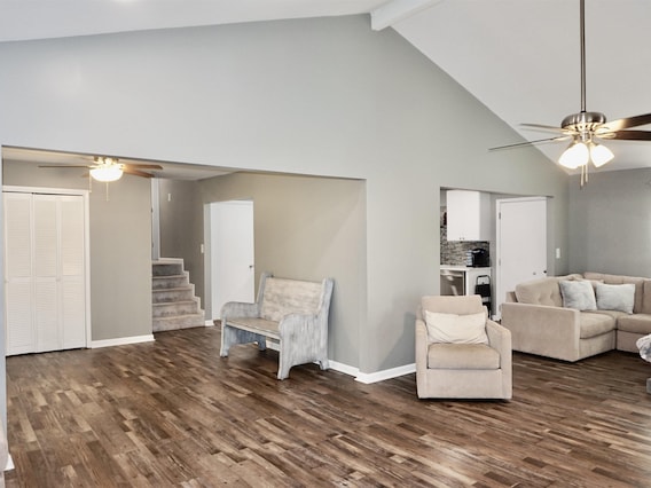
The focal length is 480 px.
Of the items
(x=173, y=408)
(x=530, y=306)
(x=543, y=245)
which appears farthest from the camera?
(x=543, y=245)

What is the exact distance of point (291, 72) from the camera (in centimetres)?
410

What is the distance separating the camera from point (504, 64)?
510 cm

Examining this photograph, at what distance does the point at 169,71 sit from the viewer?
3374mm

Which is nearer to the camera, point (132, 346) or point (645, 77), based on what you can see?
point (645, 77)

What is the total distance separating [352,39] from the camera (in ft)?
15.0

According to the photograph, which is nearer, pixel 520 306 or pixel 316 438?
pixel 316 438

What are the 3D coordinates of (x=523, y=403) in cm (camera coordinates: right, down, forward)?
(166, 134, 405)

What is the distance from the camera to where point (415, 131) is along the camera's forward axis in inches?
199

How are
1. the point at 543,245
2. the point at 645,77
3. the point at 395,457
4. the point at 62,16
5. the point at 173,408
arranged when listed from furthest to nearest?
the point at 543,245 → the point at 645,77 → the point at 173,408 → the point at 395,457 → the point at 62,16

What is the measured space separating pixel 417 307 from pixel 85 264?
4.24 meters

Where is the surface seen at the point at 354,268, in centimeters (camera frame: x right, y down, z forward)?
(29, 25, 480)

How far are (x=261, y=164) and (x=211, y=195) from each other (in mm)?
3830

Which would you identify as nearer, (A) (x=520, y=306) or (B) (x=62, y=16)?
(B) (x=62, y=16)

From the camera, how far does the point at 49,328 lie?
5940 mm

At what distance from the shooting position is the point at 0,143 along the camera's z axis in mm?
2752

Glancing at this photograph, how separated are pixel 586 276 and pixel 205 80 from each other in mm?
5767

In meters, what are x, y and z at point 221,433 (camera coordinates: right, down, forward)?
(-0.75, 1.36, 3.45)

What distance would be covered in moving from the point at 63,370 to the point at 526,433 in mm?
4553

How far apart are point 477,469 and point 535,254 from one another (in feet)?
16.6

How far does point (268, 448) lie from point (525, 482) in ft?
5.21

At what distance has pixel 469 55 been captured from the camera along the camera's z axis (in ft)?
16.6

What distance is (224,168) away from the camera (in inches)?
148
